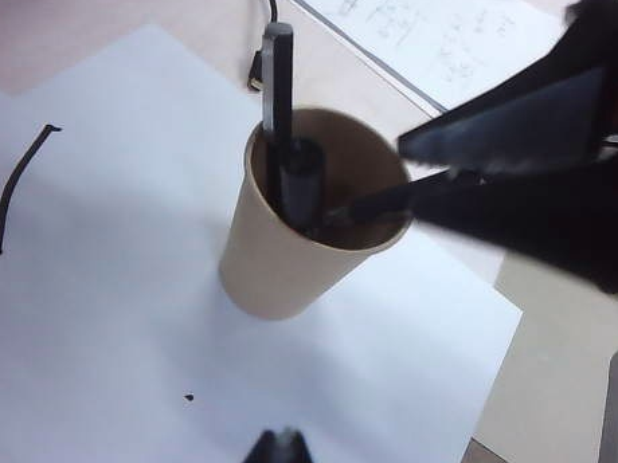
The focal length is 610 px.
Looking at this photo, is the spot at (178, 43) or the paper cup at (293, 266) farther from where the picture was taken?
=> The spot at (178, 43)
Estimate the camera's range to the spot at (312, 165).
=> 233 mm
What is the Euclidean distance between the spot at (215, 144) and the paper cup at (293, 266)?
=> 135 mm
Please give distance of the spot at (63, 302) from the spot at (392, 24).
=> 329 mm
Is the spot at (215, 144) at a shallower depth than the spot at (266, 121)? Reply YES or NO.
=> NO
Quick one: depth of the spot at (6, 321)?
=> 270 mm
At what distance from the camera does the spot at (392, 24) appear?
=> 479 mm
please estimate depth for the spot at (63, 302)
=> 282 mm
